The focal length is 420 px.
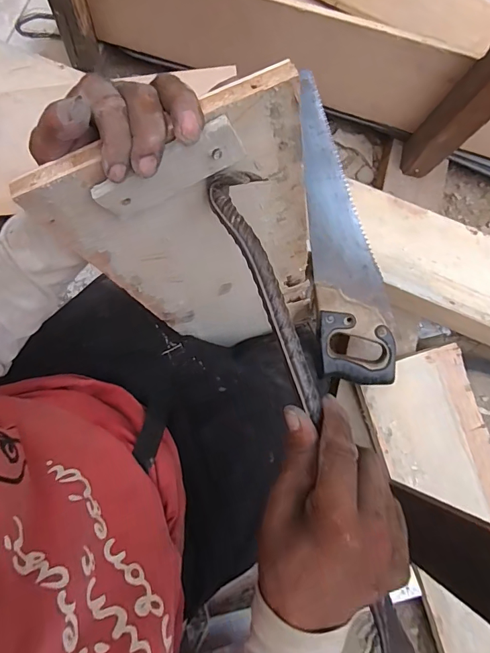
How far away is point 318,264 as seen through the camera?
2.168ft

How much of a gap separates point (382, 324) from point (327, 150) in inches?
11.18

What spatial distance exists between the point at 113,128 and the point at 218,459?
1.392 ft

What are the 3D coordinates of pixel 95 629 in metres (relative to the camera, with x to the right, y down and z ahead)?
(-0.090, 0.171, 0.276)

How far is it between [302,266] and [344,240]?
0.493 feet

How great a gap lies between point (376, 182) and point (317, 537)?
721 millimetres

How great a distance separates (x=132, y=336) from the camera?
595 millimetres

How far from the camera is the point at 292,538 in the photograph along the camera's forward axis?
292 millimetres

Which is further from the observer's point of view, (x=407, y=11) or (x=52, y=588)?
(x=407, y=11)

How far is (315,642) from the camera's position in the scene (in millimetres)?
300

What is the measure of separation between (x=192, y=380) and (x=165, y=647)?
328mm

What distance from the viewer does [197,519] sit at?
1.721ft

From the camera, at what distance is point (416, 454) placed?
0.759 metres

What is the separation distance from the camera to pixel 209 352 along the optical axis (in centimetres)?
64.6

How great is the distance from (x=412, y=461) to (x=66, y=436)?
576 mm

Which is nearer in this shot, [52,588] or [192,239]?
[52,588]

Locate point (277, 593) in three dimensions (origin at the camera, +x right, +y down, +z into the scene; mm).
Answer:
(17, 157, 296)

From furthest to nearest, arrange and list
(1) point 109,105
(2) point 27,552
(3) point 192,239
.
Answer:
1. (3) point 192,239
2. (2) point 27,552
3. (1) point 109,105

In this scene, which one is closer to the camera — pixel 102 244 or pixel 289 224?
pixel 102 244

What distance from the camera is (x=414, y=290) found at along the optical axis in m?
0.681

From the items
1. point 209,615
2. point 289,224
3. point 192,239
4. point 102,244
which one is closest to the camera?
point 102,244

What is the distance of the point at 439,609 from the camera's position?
758mm

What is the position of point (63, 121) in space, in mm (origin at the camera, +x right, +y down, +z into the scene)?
(-105, -119, 217)
